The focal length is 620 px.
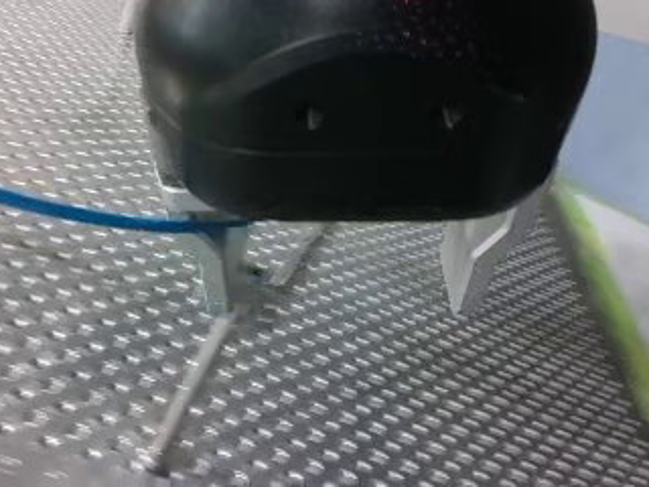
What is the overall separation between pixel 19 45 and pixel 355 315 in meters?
0.373

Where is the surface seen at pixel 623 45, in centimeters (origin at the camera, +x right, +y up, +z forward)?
(55.0, 36.4, 117.9)

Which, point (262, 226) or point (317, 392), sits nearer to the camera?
point (317, 392)

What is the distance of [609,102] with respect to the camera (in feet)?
3.729

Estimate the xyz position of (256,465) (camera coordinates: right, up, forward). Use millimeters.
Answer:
(-35, -114, 312)

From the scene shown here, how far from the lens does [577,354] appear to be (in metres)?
0.539

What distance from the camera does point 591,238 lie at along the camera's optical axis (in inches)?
30.62

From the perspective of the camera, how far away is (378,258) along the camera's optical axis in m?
0.518

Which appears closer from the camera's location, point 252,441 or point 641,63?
point 252,441

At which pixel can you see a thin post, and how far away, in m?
[193, 392], 0.327 m

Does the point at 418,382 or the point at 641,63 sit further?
the point at 641,63

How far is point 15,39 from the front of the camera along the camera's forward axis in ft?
1.745

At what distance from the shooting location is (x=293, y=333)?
15.65 inches

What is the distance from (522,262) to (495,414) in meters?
0.243

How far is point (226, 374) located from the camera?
348mm

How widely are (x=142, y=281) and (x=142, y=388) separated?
8.0 centimetres

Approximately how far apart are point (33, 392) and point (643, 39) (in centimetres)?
132.9

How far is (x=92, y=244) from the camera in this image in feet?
1.244
